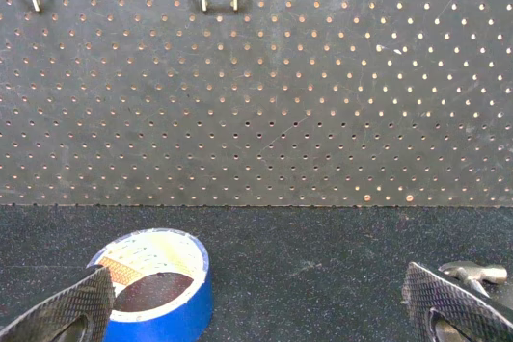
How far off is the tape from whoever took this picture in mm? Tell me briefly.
Maybe 280 mm.
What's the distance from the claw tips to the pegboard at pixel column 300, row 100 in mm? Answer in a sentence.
The pegboard is 254 mm away.
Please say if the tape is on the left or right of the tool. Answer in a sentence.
I'd say left.
